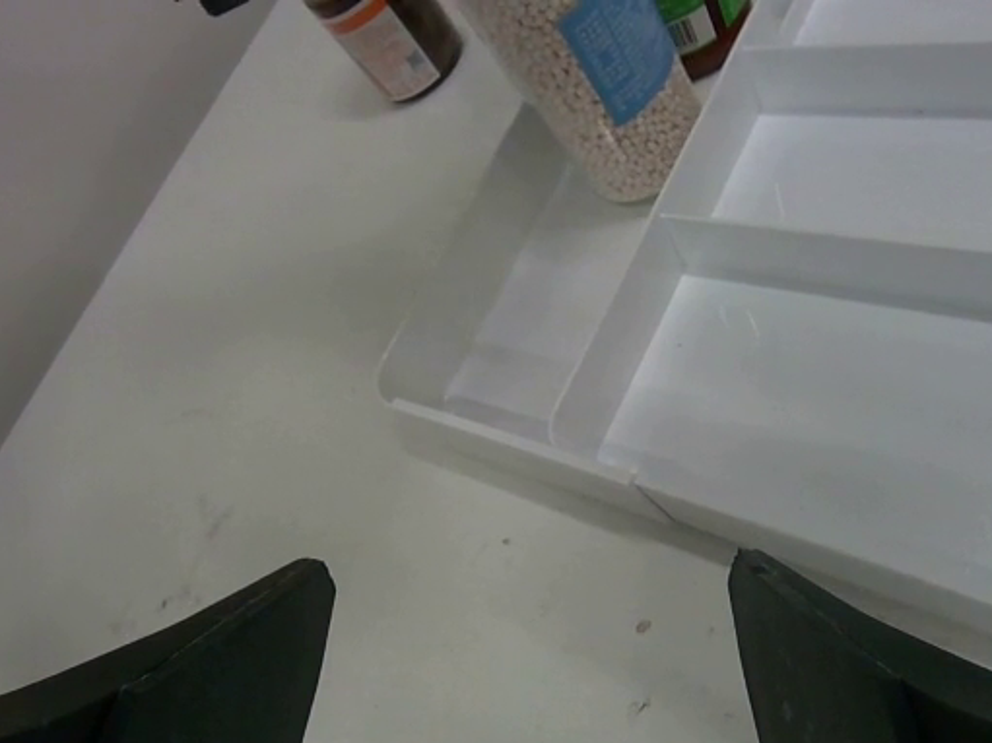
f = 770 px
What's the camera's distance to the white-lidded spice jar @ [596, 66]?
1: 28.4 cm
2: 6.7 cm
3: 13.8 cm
1

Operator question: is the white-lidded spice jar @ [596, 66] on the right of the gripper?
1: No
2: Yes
2

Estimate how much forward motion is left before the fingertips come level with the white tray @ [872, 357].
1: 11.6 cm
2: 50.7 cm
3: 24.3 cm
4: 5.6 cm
1

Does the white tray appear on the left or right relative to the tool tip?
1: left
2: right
2

